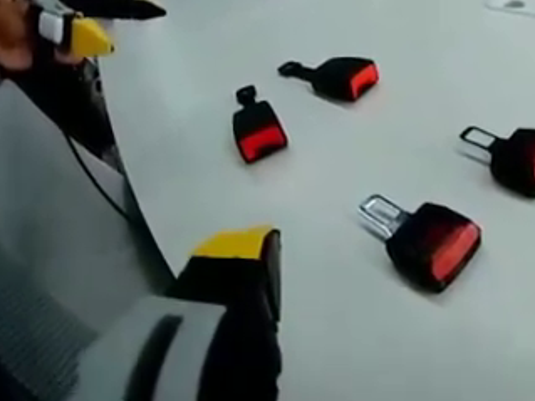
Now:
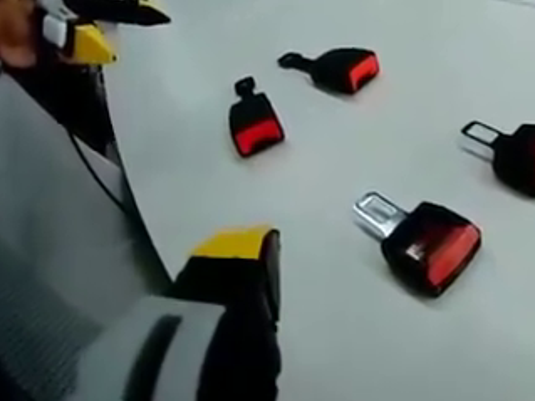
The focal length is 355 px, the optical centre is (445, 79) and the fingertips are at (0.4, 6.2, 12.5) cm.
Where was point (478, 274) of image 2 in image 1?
[478, 273]
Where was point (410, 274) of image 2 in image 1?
[413, 271]
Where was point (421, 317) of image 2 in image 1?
[424, 316]
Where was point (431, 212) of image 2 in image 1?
[434, 212]
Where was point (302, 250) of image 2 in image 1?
[304, 250]
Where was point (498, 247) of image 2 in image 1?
[497, 247]
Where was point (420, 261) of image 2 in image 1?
[423, 260]
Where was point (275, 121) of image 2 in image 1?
[279, 128]
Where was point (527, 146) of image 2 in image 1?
[523, 149]
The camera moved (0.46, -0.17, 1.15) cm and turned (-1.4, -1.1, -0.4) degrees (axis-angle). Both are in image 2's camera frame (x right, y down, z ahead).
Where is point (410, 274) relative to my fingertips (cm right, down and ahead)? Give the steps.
Match in image 1: (413, 271)
Lens distortion: noticeable, but triangulation still works here
With the camera's turn undone = (413, 271) rotated by (1.4, 1.1, 0.4) degrees = (419, 259)
Parallax in y = 259 − 274 = -15 px
Pixels from centre = 259 − 79 = 180 px
Depth = (focal length × move down − pixels from centre × move ahead) ÷ parallax = (355 × (-0.17) − 180 × 1.15) ÷ (-15) = (-60.35 − 207) ÷ (-15) = -267.35 ÷ (-15) = 17.8 cm
Right of the camera ≈ -2.0 cm
Down from the camera ≈ 11.0 cm
From the fingertips = (right, down, depth) − fingertips = (-2.0, 11.0, 17.8) − (0.4, 6.2, 12.5) = (-2.4, 4.8, 5.3) cm
Between the fingers? no
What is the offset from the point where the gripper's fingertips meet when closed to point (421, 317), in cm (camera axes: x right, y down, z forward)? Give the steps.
Match in image 1: (424, 316)
Lens distortion: too large to triangulate
Estimated depth ≈ 17.4 cm
Right of the camera ≈ -1.4 cm
Down from the camera ≈ 14.0 cm
From the fingertips = (right, down, depth) − fingertips = (-1.4, 14.0, 17.4) − (0.4, 6.2, 12.5) = (-1.8, 7.8, 4.9) cm
Between the fingers? no
